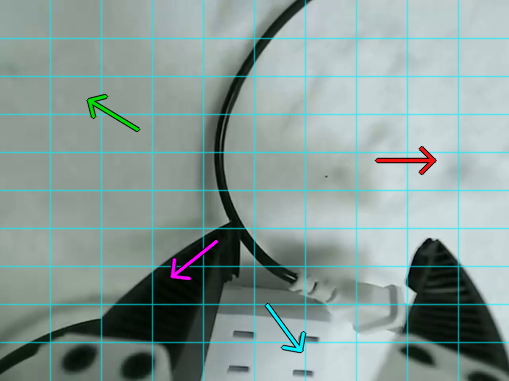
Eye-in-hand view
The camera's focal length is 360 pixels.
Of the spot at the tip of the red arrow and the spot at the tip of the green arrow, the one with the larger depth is the spot at the tip of the red arrow.
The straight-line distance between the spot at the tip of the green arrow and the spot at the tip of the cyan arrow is 4.4 inches.
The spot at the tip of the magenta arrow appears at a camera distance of 4.0 inches.
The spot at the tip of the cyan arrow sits 4.8 inches from the camera.
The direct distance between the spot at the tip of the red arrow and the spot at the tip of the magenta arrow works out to 4.3 inches.
